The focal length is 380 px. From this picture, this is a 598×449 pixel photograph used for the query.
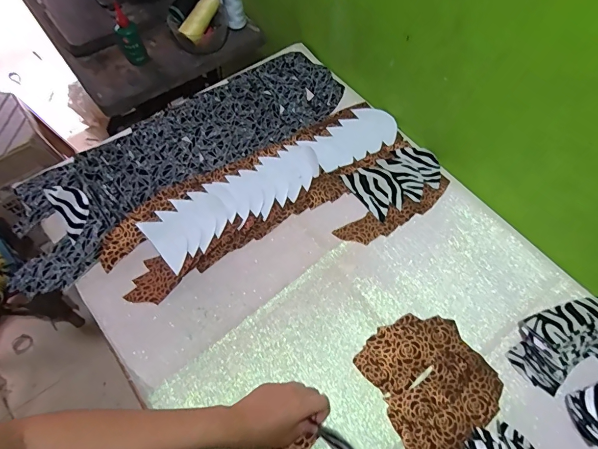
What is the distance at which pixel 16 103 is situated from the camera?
130.5 centimetres

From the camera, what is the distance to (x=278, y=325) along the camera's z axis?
554 millimetres

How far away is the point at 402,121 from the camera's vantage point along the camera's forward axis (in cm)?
71.4

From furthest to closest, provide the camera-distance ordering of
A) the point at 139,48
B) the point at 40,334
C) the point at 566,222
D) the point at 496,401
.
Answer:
the point at 40,334, the point at 139,48, the point at 566,222, the point at 496,401

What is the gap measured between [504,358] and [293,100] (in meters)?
0.58

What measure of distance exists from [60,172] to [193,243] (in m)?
0.26

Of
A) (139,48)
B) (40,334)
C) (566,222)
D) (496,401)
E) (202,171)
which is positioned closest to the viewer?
(496,401)

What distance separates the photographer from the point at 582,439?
47.2 cm

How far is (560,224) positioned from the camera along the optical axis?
1.819 feet

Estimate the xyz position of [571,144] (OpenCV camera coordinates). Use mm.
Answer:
(353, -104, 480)

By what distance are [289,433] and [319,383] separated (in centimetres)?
9.1

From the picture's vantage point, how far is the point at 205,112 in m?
0.73

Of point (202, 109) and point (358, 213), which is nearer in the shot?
point (358, 213)

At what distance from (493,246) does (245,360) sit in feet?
1.41

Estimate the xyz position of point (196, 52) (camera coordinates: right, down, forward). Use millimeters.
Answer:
(-223, -374, 834)

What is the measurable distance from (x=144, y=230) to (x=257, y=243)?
181 millimetres

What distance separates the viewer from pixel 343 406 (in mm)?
501

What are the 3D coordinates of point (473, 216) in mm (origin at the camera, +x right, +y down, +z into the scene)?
(299, -14, 640)

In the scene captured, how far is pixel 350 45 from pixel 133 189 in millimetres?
479

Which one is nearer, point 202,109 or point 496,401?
point 496,401

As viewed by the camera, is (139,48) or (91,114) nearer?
(139,48)

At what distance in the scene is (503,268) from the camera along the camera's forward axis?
1.956 feet

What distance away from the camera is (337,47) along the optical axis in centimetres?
76.6
